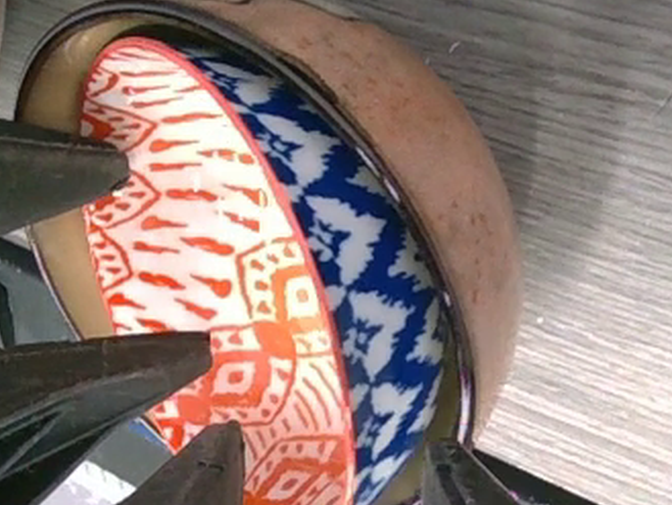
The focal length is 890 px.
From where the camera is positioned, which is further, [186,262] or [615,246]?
[186,262]

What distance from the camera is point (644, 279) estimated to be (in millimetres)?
214

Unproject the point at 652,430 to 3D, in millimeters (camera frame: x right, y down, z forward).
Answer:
(86, 48, 235)

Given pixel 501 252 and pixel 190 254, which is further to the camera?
pixel 190 254

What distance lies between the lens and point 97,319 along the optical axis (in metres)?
0.244

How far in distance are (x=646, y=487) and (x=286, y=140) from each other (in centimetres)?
16.0

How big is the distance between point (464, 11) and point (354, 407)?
10.2 centimetres

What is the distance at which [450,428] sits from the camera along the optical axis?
17.1 cm

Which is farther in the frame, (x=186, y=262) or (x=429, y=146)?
(x=186, y=262)

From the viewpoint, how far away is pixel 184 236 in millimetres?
235

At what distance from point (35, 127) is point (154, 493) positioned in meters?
0.116

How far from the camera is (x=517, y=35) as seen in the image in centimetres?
20.2

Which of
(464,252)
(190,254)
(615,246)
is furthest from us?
(190,254)

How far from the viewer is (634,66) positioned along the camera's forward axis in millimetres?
191

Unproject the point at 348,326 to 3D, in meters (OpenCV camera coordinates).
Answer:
(0.002, 0.013, 0.148)

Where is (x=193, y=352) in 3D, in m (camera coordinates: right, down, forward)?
(-0.032, 0.023, 0.200)

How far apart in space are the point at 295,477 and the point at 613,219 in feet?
0.325

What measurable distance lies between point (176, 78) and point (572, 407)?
139 mm

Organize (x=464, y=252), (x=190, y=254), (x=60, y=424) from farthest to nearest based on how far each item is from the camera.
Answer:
1. (x=190, y=254)
2. (x=60, y=424)
3. (x=464, y=252)

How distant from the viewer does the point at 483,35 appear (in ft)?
0.679

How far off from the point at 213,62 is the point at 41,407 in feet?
0.234

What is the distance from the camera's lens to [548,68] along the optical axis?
0.664ft

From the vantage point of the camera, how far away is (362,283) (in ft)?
0.493
